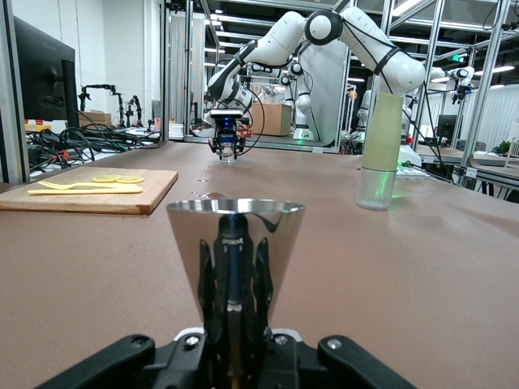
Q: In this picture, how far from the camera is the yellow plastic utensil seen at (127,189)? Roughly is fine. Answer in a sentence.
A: The yellow plastic utensil seen at (127,189) sits about 0.57 metres away.
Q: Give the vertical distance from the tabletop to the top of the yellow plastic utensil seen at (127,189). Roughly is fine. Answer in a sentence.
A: Its top is 0.02 metres up.
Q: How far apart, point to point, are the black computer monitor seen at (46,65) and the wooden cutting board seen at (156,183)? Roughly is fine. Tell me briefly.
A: Approximately 0.90 metres.
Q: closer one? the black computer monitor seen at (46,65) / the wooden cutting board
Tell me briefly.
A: The wooden cutting board, by the look of it.
